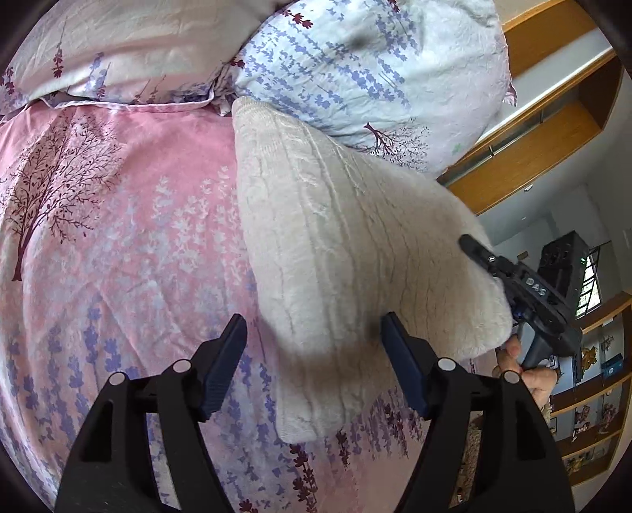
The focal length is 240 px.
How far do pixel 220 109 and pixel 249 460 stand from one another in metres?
0.278

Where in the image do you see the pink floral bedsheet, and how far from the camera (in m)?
(118, 244), 0.102 m

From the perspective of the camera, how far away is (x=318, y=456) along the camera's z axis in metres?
0.117

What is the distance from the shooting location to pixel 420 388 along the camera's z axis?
0.222ft

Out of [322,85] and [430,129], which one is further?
[430,129]

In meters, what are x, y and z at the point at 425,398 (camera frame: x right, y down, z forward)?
(0.036, 0.046, 0.064)

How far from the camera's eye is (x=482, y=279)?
199 mm

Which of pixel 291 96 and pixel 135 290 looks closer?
pixel 135 290

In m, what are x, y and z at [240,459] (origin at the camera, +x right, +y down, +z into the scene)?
(-0.040, 0.108, 0.092)

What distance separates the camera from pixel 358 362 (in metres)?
0.114

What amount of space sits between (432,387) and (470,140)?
385 mm

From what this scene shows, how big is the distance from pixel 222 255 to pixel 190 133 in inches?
4.41

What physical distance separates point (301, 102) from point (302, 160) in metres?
0.105

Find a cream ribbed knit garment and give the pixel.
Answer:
(348,252)

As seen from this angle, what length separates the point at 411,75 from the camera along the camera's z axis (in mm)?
183

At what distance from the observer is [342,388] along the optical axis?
0.108m

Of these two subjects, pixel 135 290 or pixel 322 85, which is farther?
pixel 322 85

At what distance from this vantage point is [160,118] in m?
0.146

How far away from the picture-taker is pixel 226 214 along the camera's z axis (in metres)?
0.158
